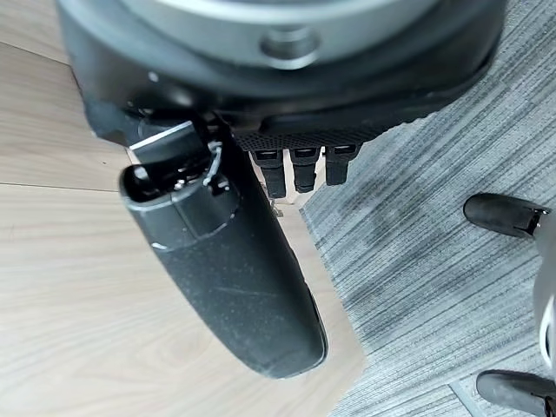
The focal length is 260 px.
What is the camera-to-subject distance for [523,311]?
0.483m

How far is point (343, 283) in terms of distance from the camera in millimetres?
706

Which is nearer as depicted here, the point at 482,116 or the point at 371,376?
the point at 482,116

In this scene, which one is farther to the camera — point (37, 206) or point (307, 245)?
point (307, 245)

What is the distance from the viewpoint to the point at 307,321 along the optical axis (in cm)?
8.2

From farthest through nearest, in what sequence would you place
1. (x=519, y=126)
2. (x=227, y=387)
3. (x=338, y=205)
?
(x=338, y=205) > (x=519, y=126) > (x=227, y=387)

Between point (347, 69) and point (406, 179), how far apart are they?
24.62 inches

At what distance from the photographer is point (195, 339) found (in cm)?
37.2

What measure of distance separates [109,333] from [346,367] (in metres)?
0.489

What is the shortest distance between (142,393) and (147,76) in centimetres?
36.8

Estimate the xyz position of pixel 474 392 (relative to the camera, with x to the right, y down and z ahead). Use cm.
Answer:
(40.4, 35.9, 53.1)

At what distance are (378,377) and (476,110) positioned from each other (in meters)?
0.642

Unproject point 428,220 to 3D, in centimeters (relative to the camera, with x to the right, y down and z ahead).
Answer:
(33.3, 0.8, 57.7)

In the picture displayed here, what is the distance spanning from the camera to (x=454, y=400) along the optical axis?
553 mm

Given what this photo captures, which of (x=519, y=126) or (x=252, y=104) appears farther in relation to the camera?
(x=519, y=126)

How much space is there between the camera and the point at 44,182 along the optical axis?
0.334m

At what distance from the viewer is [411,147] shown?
0.596 meters

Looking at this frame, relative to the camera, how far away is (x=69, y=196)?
338mm

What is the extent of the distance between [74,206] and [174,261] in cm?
36.2

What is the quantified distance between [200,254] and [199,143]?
2.5 centimetres

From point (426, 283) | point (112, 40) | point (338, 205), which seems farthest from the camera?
point (338, 205)

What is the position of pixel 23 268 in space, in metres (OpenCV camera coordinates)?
(-0.268, 0.056, 0.277)

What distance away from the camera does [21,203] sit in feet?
0.981
